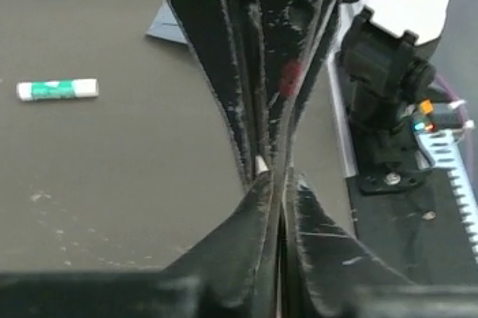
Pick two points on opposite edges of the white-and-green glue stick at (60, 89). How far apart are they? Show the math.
Real size ≈ 8.7 cm
Edges: (16, 92), (97, 87)
Size in pixels = √((97 - 16)² + (92 - 87)²) = 81 px
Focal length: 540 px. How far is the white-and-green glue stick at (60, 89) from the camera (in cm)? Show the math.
Depth = focal length × real size / size in pixels = 540 × 8.7 / 81 = 58.0 cm
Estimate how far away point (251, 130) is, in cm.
16.9
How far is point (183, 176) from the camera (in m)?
0.549
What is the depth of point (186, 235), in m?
0.511
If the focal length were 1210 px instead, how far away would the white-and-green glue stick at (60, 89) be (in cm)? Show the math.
Depth = focal length × real size / size in pixels = 1210 × 8.7 / 81 = 130.0 cm
